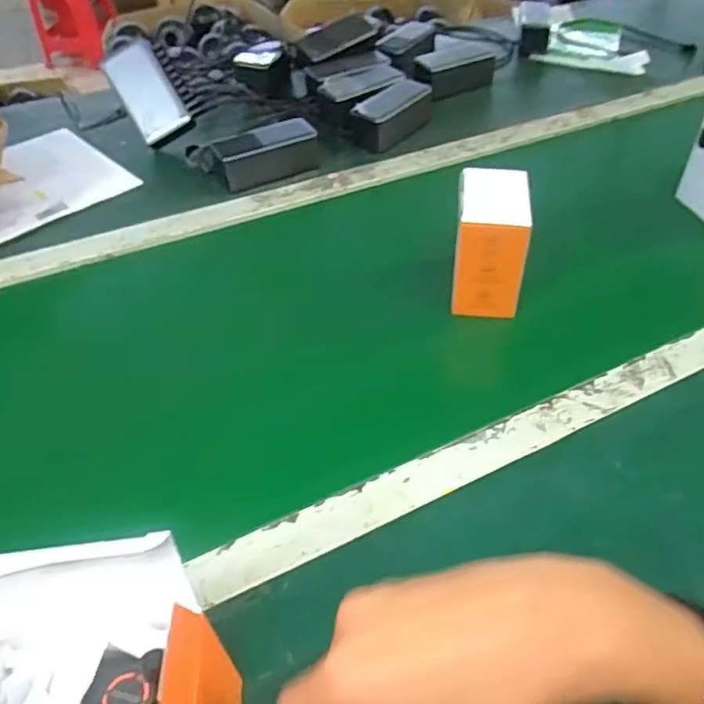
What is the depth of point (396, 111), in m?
0.84
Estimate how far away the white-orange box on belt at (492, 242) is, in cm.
60.9
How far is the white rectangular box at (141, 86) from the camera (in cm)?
82.6
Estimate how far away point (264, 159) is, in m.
0.76
